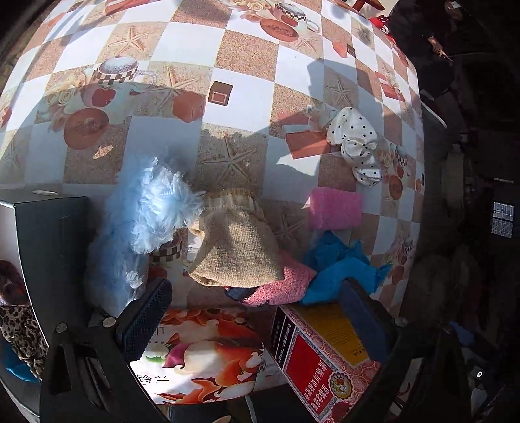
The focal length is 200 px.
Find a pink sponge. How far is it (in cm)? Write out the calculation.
Location: (335, 208)
Opposite edges: (335, 189), (335, 229)
Span in pixels = 229 − 189 = 40 px
True span ≈ 4.2 cm
Depth = focal length × true span / span in pixels = 200 × 4.2 / 40 = 21.0 cm
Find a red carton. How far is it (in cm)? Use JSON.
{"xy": [325, 351], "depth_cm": 11.8}
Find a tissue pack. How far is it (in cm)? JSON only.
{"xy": [201, 351], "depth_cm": 12.5}
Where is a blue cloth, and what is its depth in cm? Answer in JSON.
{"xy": [341, 267], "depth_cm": 16.1}
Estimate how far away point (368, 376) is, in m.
0.084
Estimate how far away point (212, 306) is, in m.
0.189
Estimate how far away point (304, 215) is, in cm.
21.0
